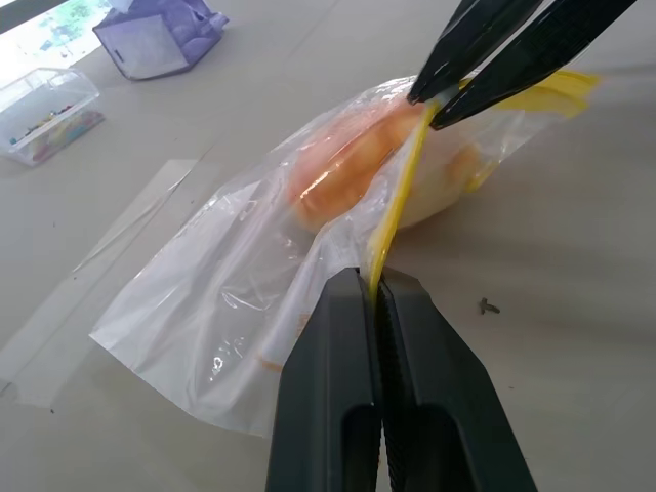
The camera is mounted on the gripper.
> Of the two, the surface at (300,343) and the surface at (153,200), which is closest to the camera?
The surface at (300,343).
> Of the two, the surface at (303,278) and the surface at (203,194), which is closest to the camera?
The surface at (303,278).
> Of the two, the surface at (147,66) and the surface at (71,265), which is closest to the camera?
The surface at (71,265).
> Estimate how far from the lens the surface at (363,311) is.
Approx. 7.3 centimeters.
